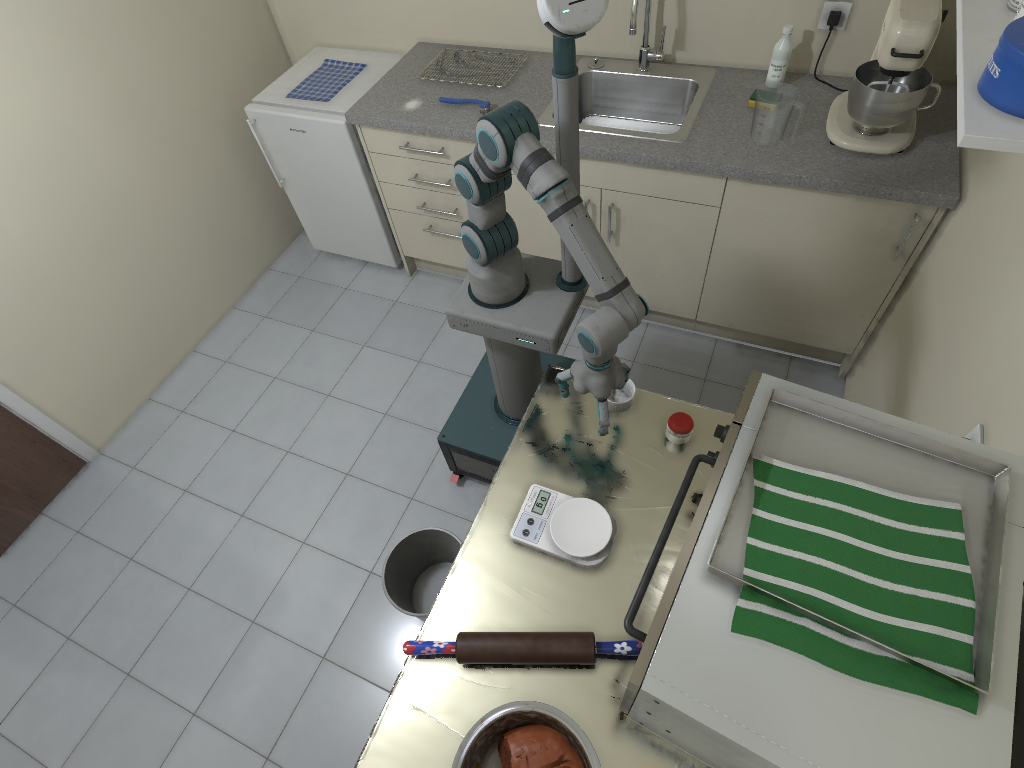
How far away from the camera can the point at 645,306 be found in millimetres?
1151

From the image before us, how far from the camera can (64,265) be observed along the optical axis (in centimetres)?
220.3

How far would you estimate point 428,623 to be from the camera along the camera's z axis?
1.210 metres

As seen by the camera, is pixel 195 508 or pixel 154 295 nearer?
pixel 195 508

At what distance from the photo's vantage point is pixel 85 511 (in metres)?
2.361

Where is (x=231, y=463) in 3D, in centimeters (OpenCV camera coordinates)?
(-120.0, 34.0, 242.1)

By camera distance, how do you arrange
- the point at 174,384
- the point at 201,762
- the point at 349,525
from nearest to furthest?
the point at 201,762 < the point at 349,525 < the point at 174,384

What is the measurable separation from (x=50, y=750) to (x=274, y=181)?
101.72 inches

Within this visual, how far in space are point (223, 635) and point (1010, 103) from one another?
251.5 cm

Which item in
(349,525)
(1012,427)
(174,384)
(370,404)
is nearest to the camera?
(1012,427)

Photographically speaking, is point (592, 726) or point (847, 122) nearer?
point (592, 726)

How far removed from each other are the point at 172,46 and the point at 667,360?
2.475 metres

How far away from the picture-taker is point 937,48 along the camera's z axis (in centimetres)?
184.2

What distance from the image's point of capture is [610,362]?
1.187 meters

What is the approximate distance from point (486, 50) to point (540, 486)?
78.96 inches

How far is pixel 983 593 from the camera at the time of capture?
800mm

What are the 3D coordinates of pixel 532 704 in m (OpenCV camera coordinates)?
(0.037, 0.580, 1.024)

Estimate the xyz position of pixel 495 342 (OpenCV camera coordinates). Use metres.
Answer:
(-0.049, -0.124, 1.691)

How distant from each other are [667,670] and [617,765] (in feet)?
1.241

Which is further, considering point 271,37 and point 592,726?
point 271,37

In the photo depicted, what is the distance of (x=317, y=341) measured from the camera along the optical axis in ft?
9.149

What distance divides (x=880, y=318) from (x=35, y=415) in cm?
325.9

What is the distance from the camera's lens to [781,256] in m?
2.001
